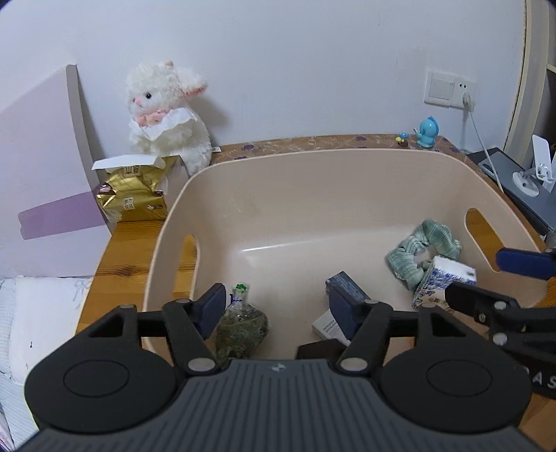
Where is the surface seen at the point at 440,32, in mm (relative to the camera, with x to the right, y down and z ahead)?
(377, -453, 385)

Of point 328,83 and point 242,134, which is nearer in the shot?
point 328,83

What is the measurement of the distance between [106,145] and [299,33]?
505 mm

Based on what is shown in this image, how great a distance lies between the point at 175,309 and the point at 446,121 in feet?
2.437

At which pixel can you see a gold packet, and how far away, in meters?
[133, 198], 0.357 meters

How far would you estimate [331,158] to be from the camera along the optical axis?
25.9 centimetres

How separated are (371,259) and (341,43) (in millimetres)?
432

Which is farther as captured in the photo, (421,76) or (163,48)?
(421,76)

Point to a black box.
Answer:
[314, 349]

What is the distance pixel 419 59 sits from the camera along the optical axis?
440mm

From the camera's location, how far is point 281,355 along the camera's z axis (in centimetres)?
22.3

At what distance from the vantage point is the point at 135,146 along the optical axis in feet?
1.313

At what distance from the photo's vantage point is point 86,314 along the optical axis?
0.256 metres

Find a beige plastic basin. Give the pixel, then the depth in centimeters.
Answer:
(312, 154), 25.5 centimeters

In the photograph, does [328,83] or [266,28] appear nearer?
[266,28]

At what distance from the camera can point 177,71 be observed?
37.3 cm

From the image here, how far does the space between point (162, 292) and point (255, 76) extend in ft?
1.518

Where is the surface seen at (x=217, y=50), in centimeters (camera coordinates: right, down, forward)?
(-12.2, -34.5, 41.3)

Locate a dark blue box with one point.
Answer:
(346, 285)

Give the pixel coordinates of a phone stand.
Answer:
(535, 170)

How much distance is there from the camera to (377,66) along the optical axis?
1.503ft

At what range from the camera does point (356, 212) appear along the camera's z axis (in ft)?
0.986

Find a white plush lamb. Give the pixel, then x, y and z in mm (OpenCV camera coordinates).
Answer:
[166, 118], at (-189, -181, 380)
